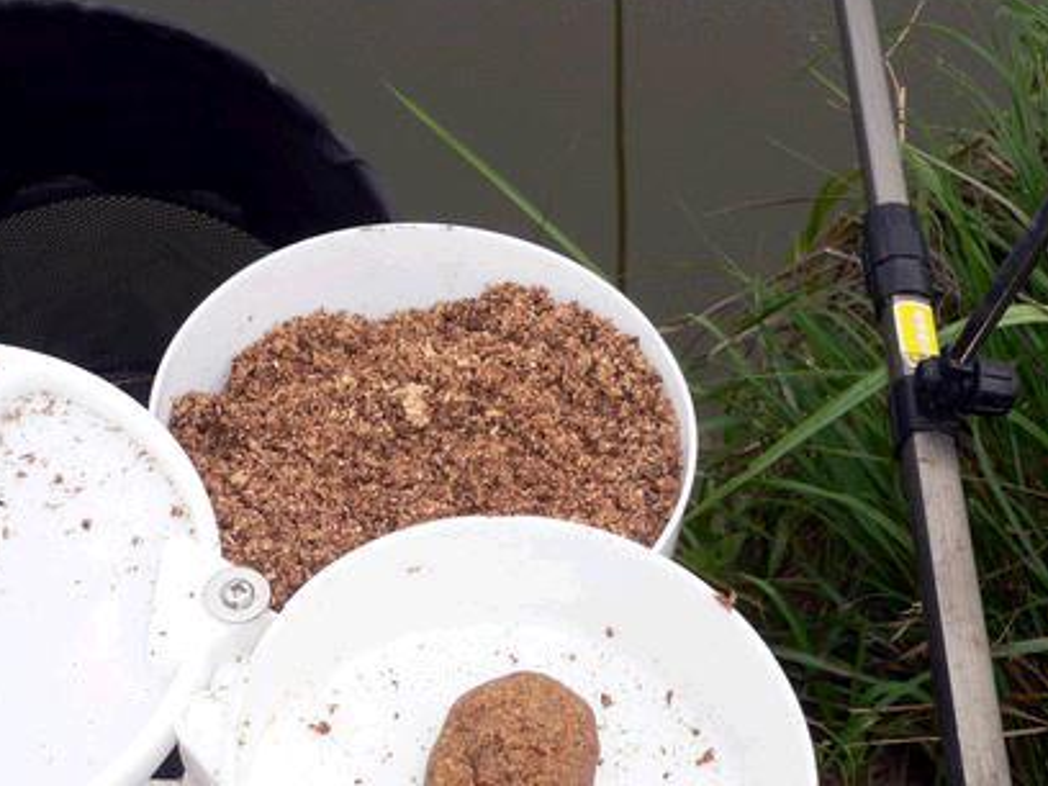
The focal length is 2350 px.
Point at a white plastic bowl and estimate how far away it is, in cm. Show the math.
Position in the image: (404, 286)
Endpoints: (214, 291), (661, 337)
Apparent span = √((661 − 214)² + (337 − 291)²) = 449 px
True span ≈ 21.0 cm
Distance from the camera = focal length × true span ÷ apparent span = 2350 × 21.0 ÷ 449 = 109.9 cm
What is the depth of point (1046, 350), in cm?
112.3
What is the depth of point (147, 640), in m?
0.865
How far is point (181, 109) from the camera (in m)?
1.156
